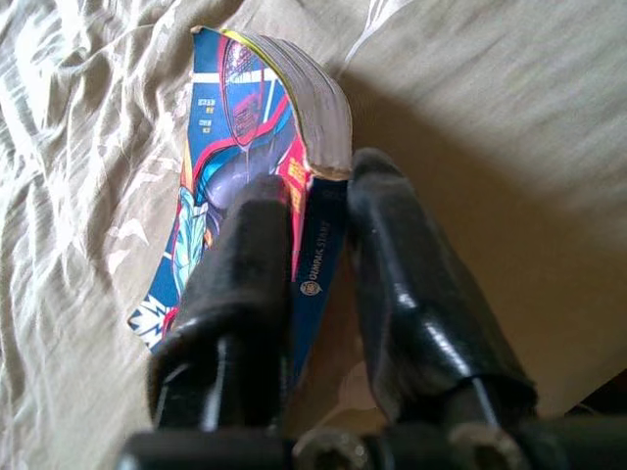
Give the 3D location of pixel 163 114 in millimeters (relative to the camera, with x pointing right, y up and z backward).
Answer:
(-102, 83, -271)

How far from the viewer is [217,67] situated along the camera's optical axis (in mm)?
195

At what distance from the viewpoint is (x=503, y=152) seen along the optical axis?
5.47 inches

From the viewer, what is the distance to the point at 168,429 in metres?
0.061

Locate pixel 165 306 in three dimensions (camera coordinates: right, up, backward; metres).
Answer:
(-0.093, -0.048, -0.251)

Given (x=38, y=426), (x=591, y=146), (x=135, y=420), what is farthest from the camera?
(x=38, y=426)

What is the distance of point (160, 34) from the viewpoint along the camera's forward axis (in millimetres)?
282

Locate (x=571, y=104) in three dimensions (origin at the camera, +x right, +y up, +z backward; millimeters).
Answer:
(87, 42, -127)

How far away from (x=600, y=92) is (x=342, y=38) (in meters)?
0.110

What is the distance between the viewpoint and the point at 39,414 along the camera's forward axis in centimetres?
33.0

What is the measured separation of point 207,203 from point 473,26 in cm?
14.0

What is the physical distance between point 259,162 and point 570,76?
0.113 meters

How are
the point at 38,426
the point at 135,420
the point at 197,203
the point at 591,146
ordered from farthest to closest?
the point at 38,426 → the point at 135,420 → the point at 197,203 → the point at 591,146

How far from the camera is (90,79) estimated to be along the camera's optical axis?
1.074 ft

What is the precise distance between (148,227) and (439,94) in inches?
8.18

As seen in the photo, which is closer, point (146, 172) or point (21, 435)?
point (146, 172)

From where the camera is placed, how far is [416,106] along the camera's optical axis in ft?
0.523

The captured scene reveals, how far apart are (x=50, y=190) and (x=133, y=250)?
138 millimetres

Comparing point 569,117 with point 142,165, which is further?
point 142,165

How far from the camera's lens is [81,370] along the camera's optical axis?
11.90 inches

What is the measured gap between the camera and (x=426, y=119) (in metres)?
0.157

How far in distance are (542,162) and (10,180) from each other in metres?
0.466

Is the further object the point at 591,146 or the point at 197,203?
the point at 197,203
